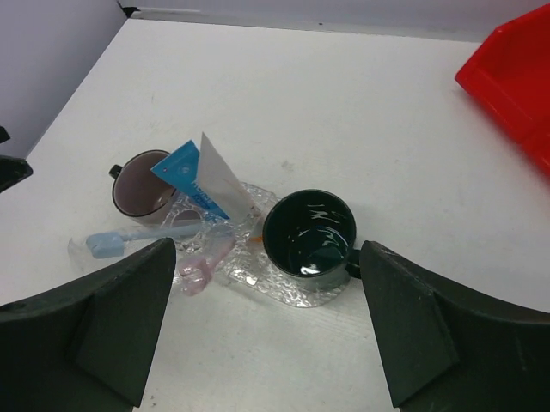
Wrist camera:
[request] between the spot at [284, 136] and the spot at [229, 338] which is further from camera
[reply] It's the spot at [284, 136].
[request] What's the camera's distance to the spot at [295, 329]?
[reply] 368 mm from the camera.
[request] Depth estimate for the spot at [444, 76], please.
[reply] Approximately 459 mm.
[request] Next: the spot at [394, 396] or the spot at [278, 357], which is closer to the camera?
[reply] Looks like the spot at [394, 396].
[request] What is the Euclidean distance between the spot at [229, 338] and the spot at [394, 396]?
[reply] Close to 302 mm.
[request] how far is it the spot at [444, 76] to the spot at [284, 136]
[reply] I get 234 mm.
